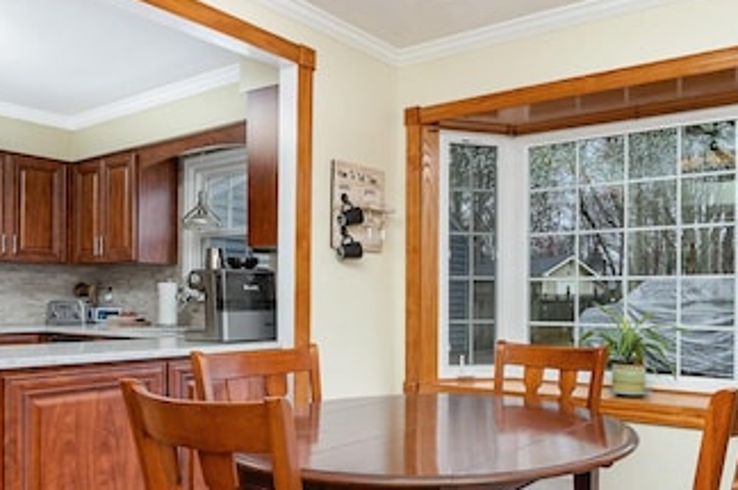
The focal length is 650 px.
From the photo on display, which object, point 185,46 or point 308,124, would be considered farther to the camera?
point 185,46

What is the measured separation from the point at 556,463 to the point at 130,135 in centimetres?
430

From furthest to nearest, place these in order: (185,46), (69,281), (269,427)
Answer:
1. (69,281)
2. (185,46)
3. (269,427)

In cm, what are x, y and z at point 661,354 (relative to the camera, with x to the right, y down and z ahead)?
(141, 52, 290)

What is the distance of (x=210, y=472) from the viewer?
1140 millimetres

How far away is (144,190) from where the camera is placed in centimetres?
480

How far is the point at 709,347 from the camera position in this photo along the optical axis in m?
2.79

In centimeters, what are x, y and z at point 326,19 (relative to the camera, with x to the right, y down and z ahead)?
(-17, -108, 331)

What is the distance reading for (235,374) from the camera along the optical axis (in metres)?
2.15

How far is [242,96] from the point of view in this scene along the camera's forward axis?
4.08 meters

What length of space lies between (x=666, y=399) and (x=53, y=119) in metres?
4.85

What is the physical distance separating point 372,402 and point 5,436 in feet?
3.86

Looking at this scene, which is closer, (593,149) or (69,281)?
(593,149)

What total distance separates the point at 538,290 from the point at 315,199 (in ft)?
4.19

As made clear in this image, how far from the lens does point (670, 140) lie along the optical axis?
3.01 m

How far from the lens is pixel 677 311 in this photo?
2900mm

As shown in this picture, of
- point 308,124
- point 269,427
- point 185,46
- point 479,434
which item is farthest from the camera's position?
point 185,46

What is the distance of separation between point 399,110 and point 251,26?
3.21 ft

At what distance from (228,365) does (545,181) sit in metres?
2.08

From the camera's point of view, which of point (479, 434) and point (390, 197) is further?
point (390, 197)

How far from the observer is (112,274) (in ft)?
18.2

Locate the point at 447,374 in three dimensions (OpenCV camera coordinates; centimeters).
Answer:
(44, 71, 347)

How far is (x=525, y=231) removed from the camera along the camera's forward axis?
11.5 feet
